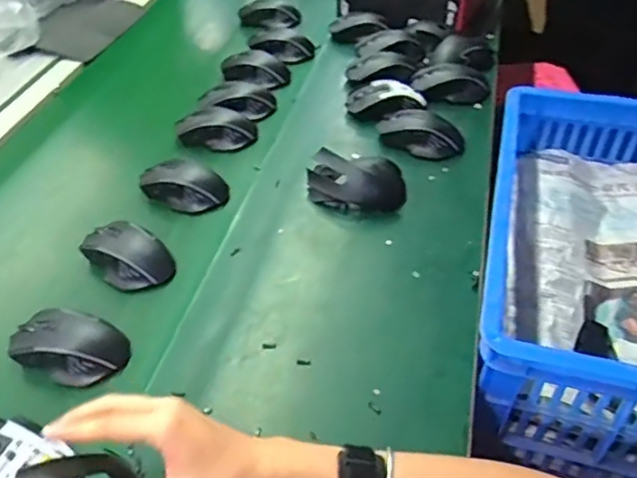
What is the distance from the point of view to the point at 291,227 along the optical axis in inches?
28.42

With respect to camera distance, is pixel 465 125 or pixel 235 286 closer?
pixel 235 286

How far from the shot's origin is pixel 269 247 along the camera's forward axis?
70.2 centimetres

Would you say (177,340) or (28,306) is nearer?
(177,340)

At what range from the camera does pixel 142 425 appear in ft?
1.335

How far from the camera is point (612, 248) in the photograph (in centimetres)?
75.6

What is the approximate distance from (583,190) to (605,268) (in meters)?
0.125

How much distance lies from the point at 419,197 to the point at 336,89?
0.918ft

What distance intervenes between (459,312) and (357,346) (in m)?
0.118

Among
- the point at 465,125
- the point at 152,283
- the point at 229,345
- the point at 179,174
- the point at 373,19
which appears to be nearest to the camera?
the point at 229,345

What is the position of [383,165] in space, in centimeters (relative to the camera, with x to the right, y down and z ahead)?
(8.2, -9.4, 76.9)

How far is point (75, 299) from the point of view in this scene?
67.9 cm

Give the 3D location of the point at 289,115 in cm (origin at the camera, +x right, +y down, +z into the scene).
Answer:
(-4.5, -18.7, 91.1)

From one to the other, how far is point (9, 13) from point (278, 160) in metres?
0.661

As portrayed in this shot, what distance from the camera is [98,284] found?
26.97 inches

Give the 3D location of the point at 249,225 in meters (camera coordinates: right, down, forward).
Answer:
(-0.084, -0.016, 0.726)

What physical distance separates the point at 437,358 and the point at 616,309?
0.259 m

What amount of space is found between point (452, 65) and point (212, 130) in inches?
15.18

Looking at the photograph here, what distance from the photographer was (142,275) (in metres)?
0.654

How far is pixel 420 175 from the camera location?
784 mm

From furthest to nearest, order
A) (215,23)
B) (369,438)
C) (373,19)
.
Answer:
(215,23)
(373,19)
(369,438)

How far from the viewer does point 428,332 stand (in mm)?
601

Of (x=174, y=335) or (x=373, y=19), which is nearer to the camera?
(x=174, y=335)
